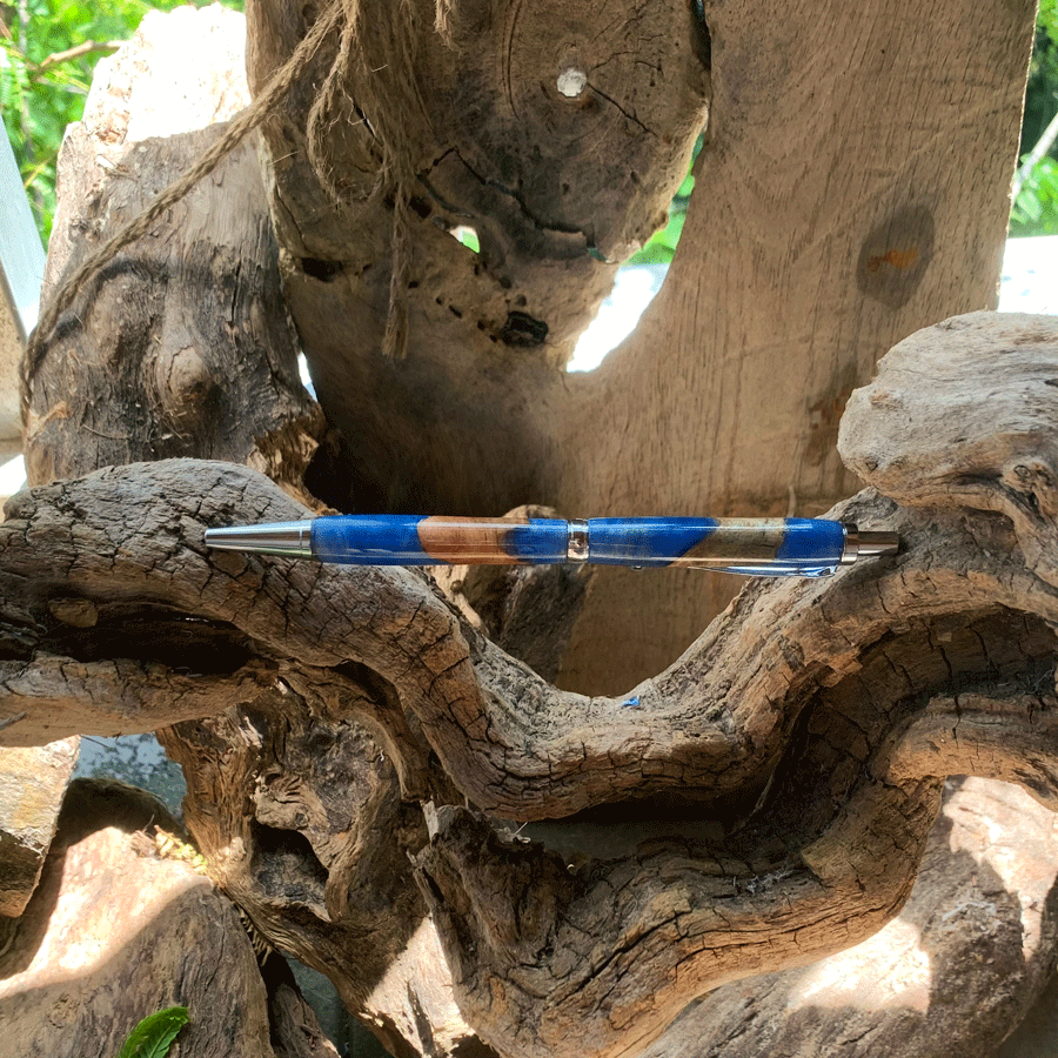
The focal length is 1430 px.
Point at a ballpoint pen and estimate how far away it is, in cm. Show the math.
Pixel: (568, 543)
Edge pixels: (206, 538), (897, 548)
Size in pixels = √((897 - 206)² + (548 - 538)²) = 691 px
Physical size ≈ 13.2 cm
Distance = focal length · physical size / size in pixels = 1430 · 13.2 / 691 = 27.3 cm
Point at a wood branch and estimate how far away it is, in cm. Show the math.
Pixel: (171, 285)
Edge pixels: (160, 27), (174, 454)
Size in pixels = √((174 - 160)² + (454 - 27)²) = 427 px
Physical size ≈ 11.9 cm
Distance = focal length · physical size / size in pixels = 1430 · 11.9 / 427 = 39.9 cm
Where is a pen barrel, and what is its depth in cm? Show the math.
Pixel: (437, 541)
Edge pixels: (313, 538), (567, 543)
Size in pixels = √((567 - 313)² + (543 - 538)²) = 254 px
Physical size ≈ 4.8 cm
Distance = focal length · physical size / size in pixels = 1430 · 4.8 / 254 = 27.0 cm
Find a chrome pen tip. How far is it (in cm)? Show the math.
Pixel: (265, 538)
Edge pixels: (206, 537), (312, 540)
Size in pixels = √((312 - 206)² + (540 - 537)²) = 106 px
Physical size ≈ 2.0 cm
Distance = focal length · physical size / size in pixels = 1430 · 2.0 / 106 = 27.0 cm
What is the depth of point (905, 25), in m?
0.328
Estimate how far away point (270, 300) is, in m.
0.408
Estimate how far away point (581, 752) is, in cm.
30.5
